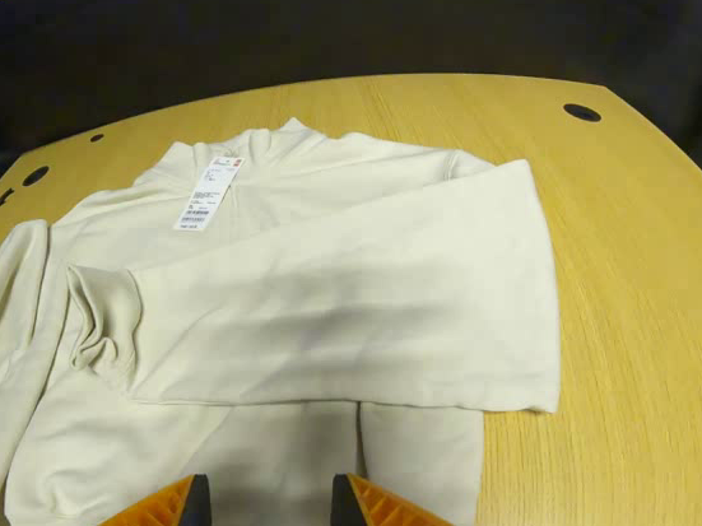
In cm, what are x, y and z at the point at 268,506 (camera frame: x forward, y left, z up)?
(17.4, 3.7, -14.3)

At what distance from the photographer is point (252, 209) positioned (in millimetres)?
368

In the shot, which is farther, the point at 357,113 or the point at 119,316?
the point at 357,113

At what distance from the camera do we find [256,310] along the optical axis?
274mm

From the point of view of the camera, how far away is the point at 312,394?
0.214 meters

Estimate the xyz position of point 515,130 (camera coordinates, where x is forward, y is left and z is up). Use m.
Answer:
(0.448, -0.206, 0.183)

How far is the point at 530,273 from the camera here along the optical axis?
0.270 meters

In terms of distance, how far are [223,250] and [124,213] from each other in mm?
154

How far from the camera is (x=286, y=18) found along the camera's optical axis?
47.5cm

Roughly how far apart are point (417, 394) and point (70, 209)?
1.545 ft

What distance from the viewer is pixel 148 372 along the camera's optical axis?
0.811ft

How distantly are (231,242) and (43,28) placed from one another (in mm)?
508

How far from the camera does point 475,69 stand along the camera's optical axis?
0.574m

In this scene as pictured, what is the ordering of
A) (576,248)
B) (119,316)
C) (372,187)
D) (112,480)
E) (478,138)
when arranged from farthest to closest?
(478,138) > (372,187) > (576,248) > (119,316) > (112,480)

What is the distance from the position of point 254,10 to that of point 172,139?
0.245m

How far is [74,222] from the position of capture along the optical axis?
0.387m

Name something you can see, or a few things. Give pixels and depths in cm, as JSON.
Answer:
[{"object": "paper tag", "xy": [209, 191], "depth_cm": 39.3}, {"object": "garment", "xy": [260, 352], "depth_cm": 24.5}]
